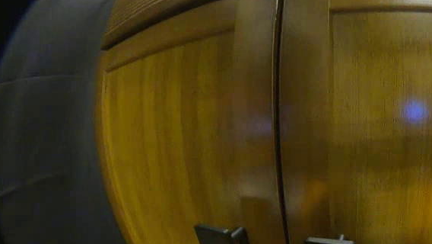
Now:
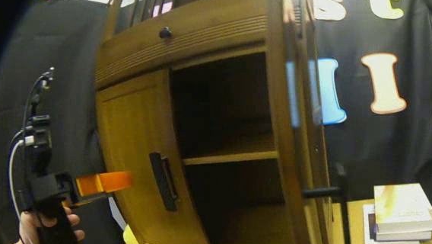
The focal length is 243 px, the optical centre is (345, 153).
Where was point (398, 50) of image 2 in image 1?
out of view
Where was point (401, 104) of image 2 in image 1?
out of view
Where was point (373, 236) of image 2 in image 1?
out of view
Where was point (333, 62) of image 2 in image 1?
out of view
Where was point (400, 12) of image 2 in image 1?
out of view
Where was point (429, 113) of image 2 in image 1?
out of view
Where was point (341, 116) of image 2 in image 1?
out of view
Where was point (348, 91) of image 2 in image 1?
out of view
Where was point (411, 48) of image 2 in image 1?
out of view
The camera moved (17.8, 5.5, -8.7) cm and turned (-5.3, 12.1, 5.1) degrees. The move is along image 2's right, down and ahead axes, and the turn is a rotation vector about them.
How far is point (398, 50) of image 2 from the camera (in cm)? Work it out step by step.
In image 1: out of view, so can't triangulate
Depth by eye ~ 100.8 cm
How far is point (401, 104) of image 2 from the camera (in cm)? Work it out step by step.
In image 1: out of view, so can't triangulate
Depth by eye ~ 104.8 cm
